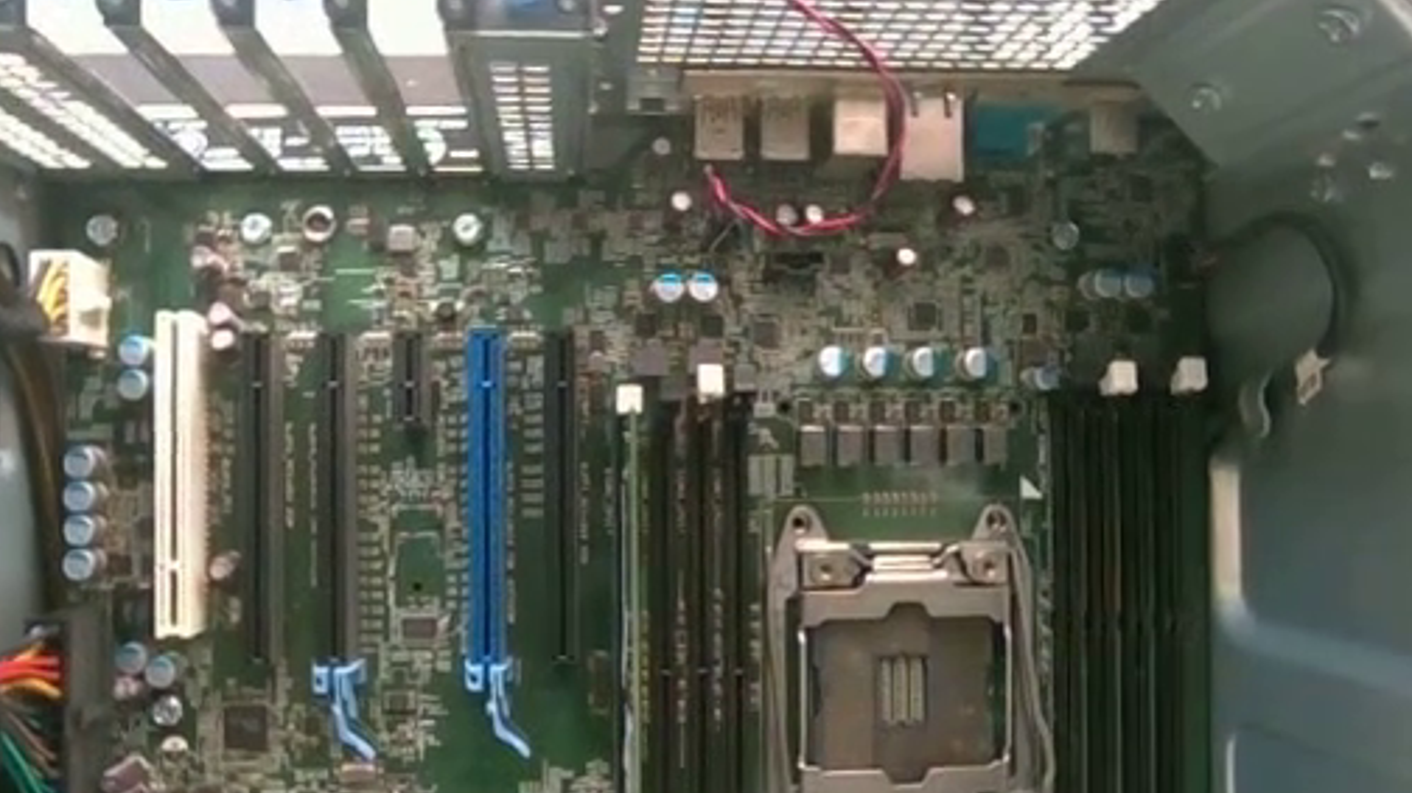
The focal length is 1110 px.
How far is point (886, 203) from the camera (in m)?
0.319
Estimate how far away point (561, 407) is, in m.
0.304
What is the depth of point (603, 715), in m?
0.312
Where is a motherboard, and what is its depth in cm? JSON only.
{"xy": [522, 522], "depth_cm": 31.2}
